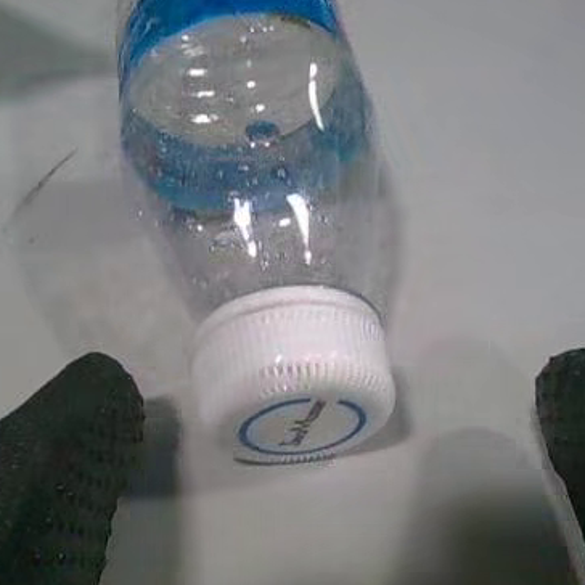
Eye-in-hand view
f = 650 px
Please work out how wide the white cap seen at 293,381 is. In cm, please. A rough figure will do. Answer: 3 cm.
